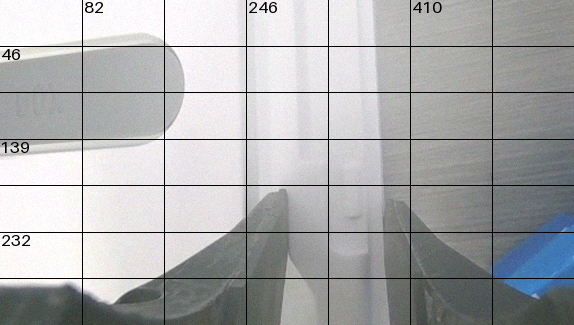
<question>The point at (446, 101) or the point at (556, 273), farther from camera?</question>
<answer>the point at (446, 101)</answer>
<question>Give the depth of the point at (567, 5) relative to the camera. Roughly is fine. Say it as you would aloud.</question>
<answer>two hundred fifty-eight millimetres</answer>
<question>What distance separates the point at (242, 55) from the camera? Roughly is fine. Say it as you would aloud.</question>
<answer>one hundred sixty millimetres</answer>
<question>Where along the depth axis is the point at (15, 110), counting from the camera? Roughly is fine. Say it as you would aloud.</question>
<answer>one hundred eighty-nine millimetres</answer>
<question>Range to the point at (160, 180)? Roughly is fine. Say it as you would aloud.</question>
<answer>one hundred sixty-nine millimetres</answer>
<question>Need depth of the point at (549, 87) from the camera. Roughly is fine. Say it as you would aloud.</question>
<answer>two hundred sixty-one millimetres</answer>
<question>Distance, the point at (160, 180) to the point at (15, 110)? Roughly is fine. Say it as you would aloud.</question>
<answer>sixty-five millimetres</answer>
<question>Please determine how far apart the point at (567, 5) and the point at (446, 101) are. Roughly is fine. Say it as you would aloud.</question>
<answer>eighty-seven millimetres</answer>
